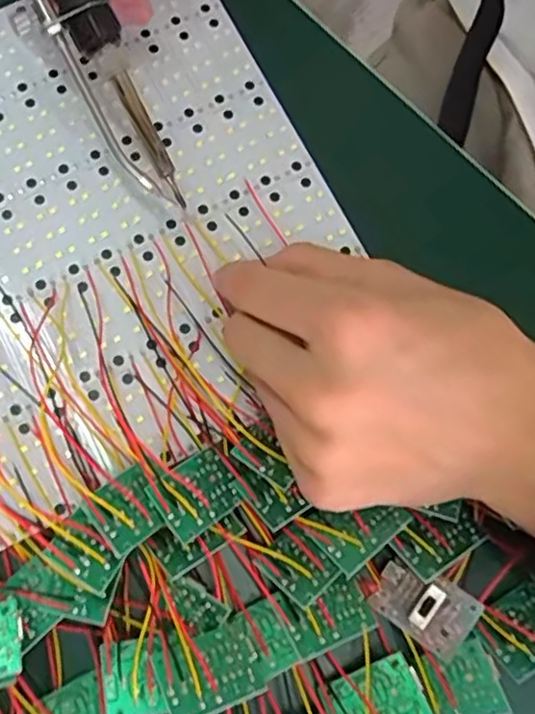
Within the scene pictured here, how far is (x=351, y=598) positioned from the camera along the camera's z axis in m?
0.255

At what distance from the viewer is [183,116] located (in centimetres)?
29.9

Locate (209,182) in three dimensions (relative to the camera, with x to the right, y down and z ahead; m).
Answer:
(-0.027, -0.079, 0.294)

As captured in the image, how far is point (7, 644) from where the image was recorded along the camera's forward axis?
0.218m

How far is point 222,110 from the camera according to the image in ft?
0.997

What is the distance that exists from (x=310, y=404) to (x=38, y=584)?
126 mm

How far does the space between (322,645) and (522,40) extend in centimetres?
38.5

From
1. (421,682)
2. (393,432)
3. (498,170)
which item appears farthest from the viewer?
(498,170)

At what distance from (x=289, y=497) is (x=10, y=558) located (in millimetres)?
113

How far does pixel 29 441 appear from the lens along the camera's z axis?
0.257 m

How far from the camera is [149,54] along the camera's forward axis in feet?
0.997

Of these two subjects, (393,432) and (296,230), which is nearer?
(393,432)

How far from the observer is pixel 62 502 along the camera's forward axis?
253mm

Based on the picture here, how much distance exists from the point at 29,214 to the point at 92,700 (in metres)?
0.202

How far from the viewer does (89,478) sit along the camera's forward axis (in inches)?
10.09

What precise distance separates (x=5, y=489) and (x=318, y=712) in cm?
15.0

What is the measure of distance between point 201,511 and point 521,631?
0.130 m

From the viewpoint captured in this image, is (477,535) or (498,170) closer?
(477,535)

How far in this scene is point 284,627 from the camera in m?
0.246

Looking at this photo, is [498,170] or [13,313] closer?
[13,313]

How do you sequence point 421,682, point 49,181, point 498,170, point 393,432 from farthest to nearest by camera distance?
point 498,170 > point 49,181 > point 421,682 > point 393,432

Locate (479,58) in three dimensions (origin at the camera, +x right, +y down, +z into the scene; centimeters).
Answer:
(13.1, -18.9, 43.8)

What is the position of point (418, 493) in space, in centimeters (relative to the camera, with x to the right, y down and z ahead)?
(5.1, 4.8, 23.5)
